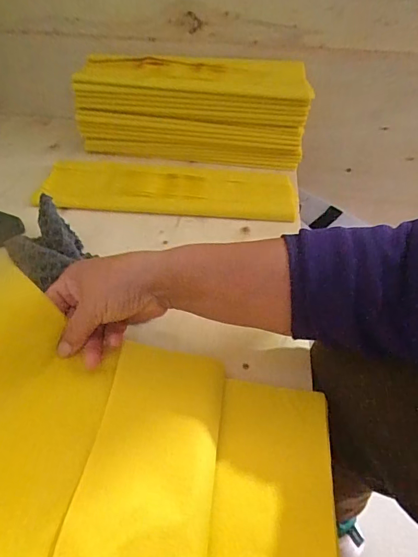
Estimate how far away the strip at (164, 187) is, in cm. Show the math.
Opposite edges: (42, 182), (296, 197)
Actual size ≈ 37.3 cm
Apparent size = √((296 − 42)² + (197 − 182)²) = 254 px
Focal length ≈ 420 px
Distance from the camera = focal length × actual size ÷ apparent size = 420 × 37.3 ÷ 254 = 61.7 cm
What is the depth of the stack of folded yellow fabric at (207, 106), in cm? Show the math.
Opposite edges: (71, 86), (311, 105)
Actual size ≈ 39.7 cm
Apparent size = √((311 − 71)² + (105 − 86)²) = 241 px
Distance from the camera = focal length × actual size ÷ apparent size = 420 × 39.7 ÷ 241 = 69.2 cm
